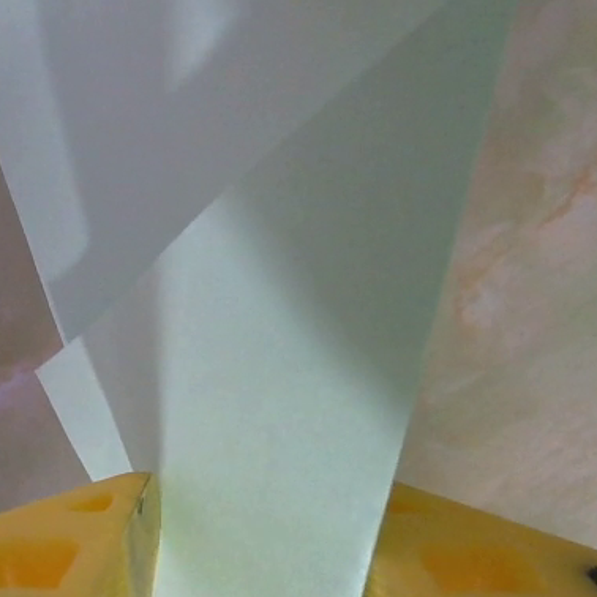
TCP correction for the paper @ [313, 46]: Right: 0.4 inches, up: 2.1 inches.
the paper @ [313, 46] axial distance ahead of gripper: 1.7 inches.
